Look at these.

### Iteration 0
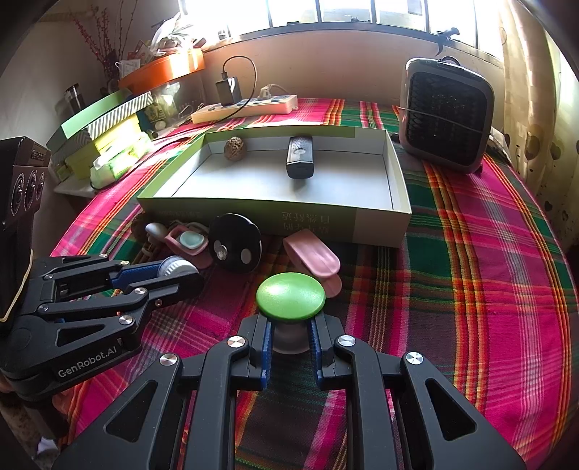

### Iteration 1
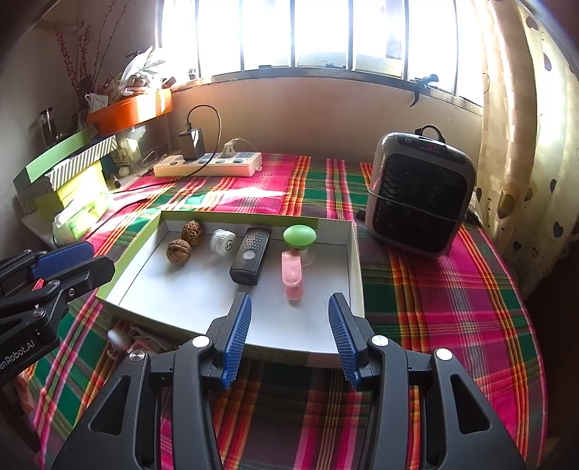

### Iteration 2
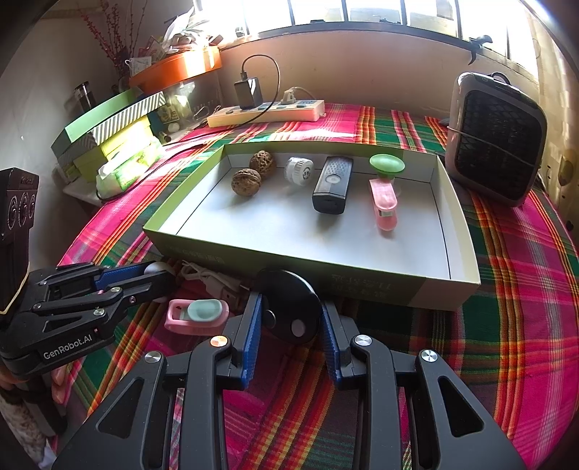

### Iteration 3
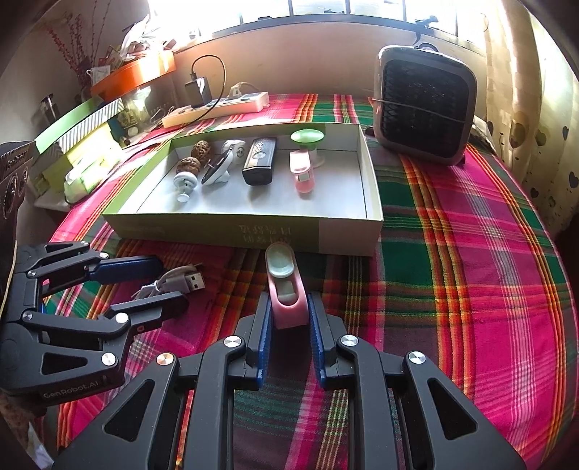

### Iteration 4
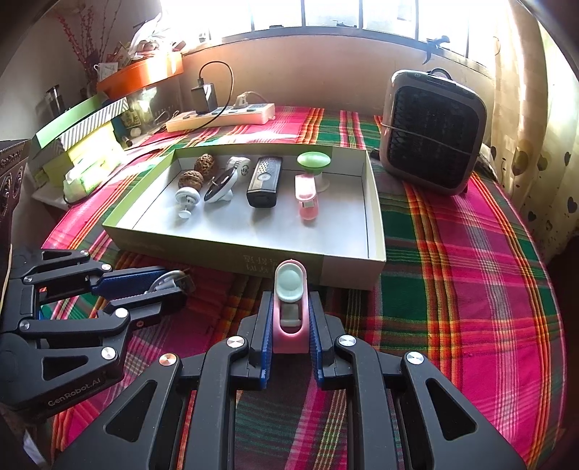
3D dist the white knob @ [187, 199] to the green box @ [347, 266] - 0.160 m.
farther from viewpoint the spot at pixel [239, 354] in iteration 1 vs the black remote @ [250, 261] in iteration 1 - The black remote @ [250, 261] in iteration 1.
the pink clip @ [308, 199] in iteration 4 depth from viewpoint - 0.176 m.
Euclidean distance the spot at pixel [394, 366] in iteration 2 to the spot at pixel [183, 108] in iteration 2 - 0.643 m.
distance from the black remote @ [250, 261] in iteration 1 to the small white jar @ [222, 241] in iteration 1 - 0.042 m.
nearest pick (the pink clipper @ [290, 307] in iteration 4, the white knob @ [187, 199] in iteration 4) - The pink clipper.
